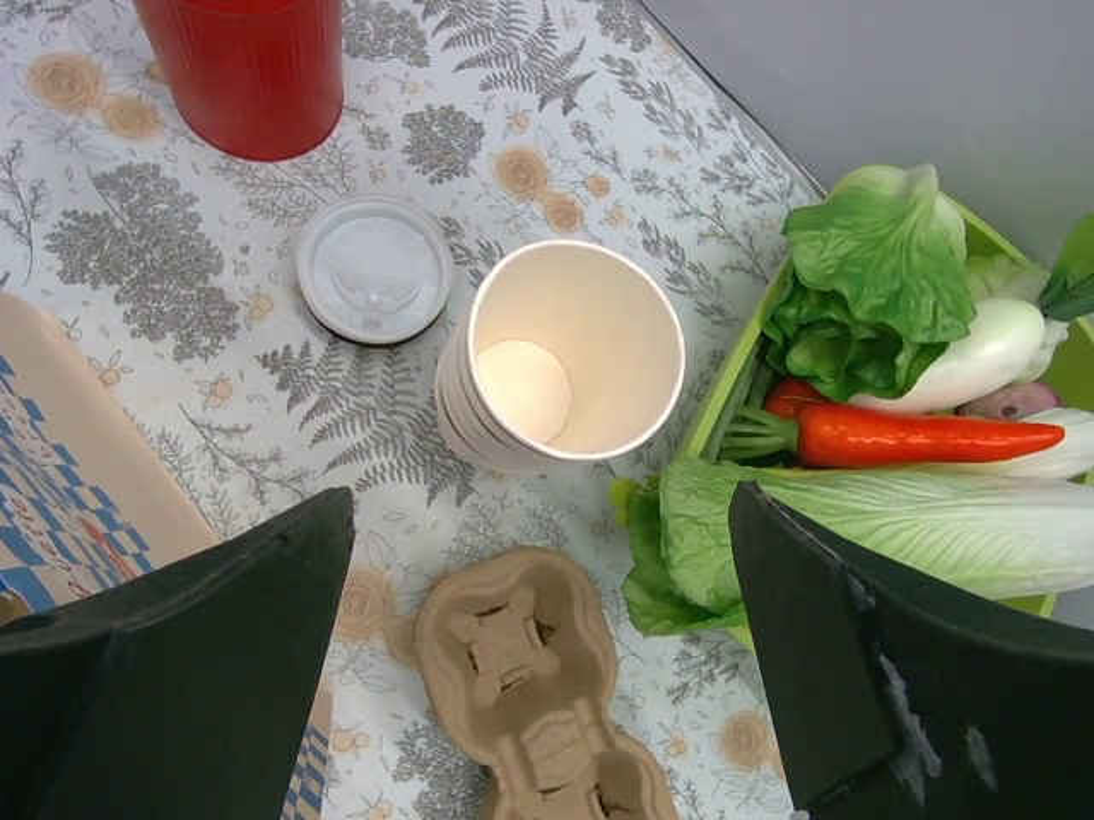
Q: Suppose the photo fades out column by column, beginning on the right. Is the white lid gone before the middle of the picture?
A: no
Q: Sorting the image centre and the white lid by x descending, which comes first, the object or the centre?
A: the centre
